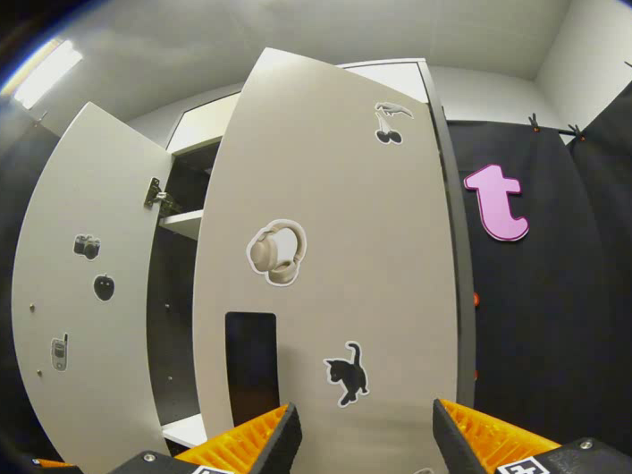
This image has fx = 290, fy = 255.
Query: Between the spot at <484, 405> and the spot at <405, 145>, which is nearer the lens?
Result: spot at <405, 145>
Query: In terms of distance from the camera, does the spot at <153, 379> exceed the spot at <451, 338>? Write 1 for yes and 0 for no.
Result: 1
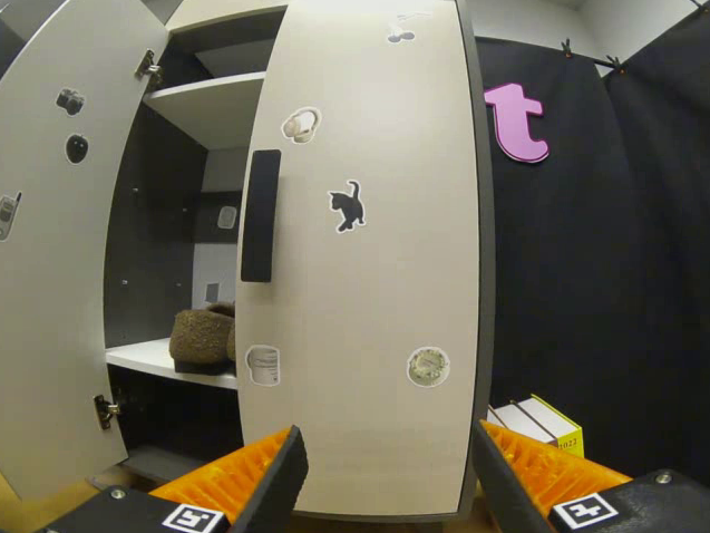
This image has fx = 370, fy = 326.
Query: Between the spot at <114, 369> and the spot at <677, 176>, which is nearer the lens?
Result: spot at <114, 369>
Query: In terms of distance from the camera, does the spot at <550, 337> exceed the spot at <362, 398>? Write 1 for yes and 0 for no.
Result: 1
